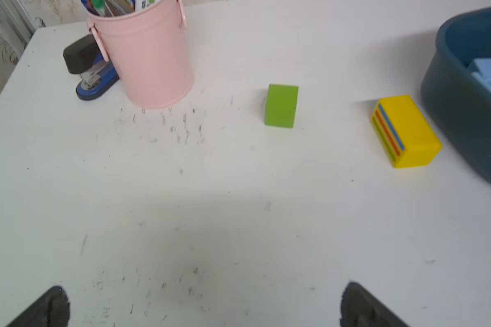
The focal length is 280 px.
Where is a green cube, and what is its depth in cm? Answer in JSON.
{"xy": [282, 94], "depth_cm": 27.9}
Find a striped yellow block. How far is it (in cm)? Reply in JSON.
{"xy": [411, 142], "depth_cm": 22.9}
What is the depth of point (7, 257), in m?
0.256
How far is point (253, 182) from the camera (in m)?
0.262
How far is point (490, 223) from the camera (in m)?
0.212
